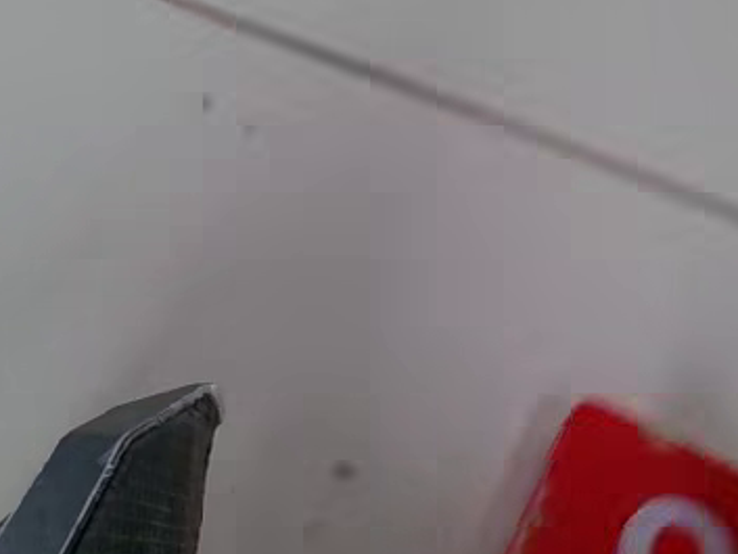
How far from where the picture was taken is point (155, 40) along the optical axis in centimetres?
16.2

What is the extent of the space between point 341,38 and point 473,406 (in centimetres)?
7.9

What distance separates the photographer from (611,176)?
15.5 cm

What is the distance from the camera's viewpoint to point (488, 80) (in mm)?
161

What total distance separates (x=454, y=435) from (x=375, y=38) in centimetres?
8.2

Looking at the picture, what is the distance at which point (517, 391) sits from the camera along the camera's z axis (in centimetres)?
12.5

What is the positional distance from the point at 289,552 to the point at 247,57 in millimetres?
97

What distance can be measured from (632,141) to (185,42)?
8.6 cm

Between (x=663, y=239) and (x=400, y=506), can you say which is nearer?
(x=400, y=506)

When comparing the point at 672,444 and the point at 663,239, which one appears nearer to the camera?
the point at 672,444

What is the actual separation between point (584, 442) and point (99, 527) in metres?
0.063

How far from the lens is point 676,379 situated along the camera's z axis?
0.131 m

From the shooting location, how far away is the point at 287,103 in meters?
0.156

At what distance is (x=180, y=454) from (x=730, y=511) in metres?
0.068

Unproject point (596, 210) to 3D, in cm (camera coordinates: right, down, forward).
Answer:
(4.1, -1.2, 15.0)

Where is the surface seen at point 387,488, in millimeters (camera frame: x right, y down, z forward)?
(3, 29, 112)

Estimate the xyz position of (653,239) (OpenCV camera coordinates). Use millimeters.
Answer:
(51, -6, 148)

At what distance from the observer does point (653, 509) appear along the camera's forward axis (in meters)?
0.100

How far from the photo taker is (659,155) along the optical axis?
0.509 feet

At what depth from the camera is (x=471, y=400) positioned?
122 mm
